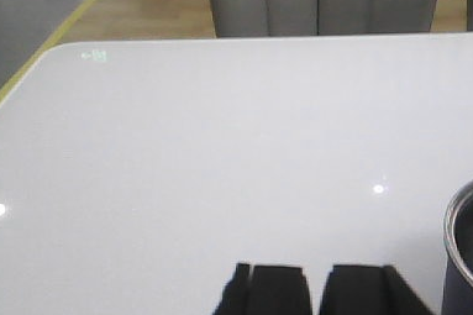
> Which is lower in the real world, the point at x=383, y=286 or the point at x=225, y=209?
the point at x=225, y=209
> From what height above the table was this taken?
13.3 inches
